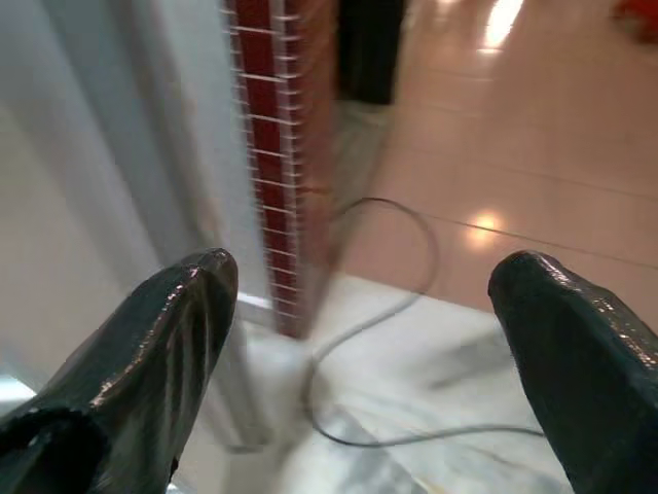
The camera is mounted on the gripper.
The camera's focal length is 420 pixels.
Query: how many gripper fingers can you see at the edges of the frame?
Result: two
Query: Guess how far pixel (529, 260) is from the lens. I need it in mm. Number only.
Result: 91
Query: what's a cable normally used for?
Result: carrying power or signals
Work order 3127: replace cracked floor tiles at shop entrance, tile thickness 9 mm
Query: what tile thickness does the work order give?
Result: 9 mm
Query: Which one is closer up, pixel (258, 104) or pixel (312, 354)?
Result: pixel (258, 104)
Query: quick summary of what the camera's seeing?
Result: A blurry view between two black gripper fingers of a thin dark cable lying across a white and pinkish-tan floor beside a red tiled pillar.
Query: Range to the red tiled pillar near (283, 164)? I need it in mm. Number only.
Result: 539
